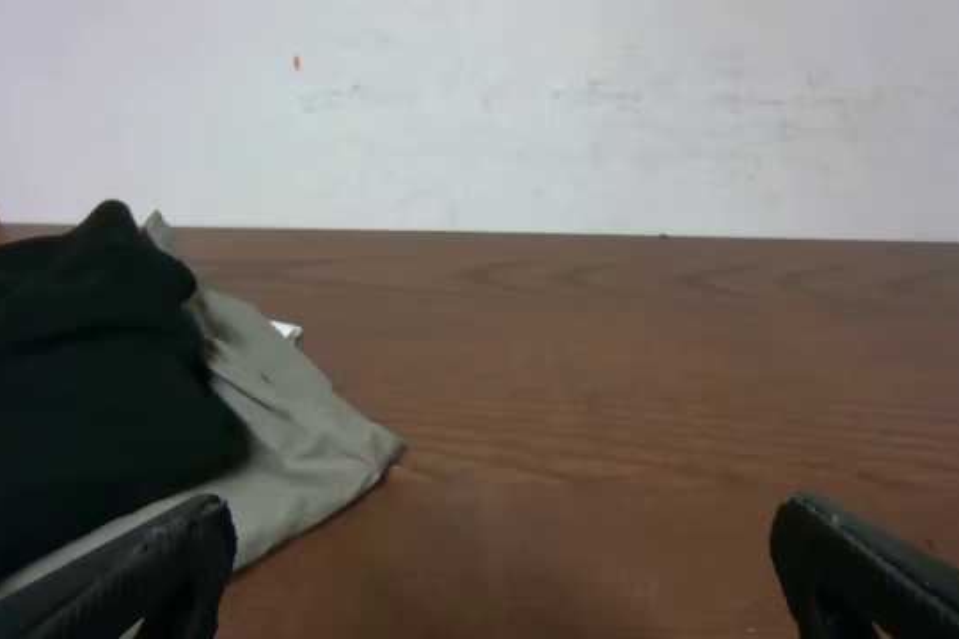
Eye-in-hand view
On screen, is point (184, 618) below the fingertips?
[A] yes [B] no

A

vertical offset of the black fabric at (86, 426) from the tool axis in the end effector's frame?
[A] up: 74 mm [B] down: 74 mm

B

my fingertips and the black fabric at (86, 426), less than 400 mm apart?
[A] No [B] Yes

B

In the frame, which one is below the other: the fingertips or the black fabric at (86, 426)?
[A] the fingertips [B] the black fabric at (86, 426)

A

